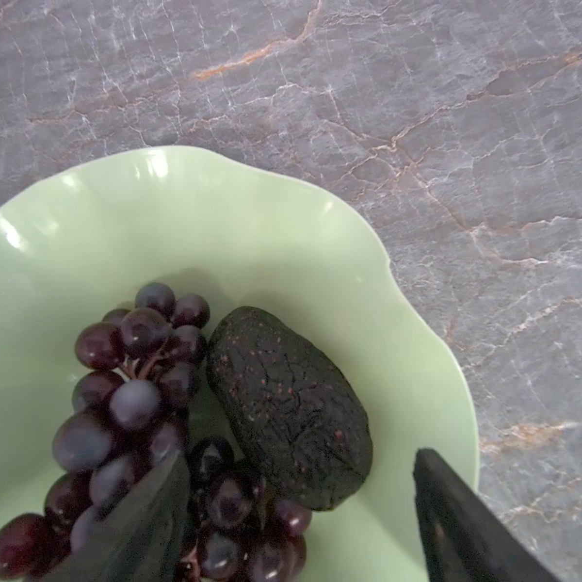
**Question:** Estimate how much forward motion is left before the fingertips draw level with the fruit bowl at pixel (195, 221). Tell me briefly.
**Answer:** 0.083 m.

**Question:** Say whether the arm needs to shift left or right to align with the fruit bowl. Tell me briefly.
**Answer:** Pretty sure it's left.

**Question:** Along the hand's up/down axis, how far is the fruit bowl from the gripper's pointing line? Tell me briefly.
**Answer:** Moving 0.047 m up aligns it.

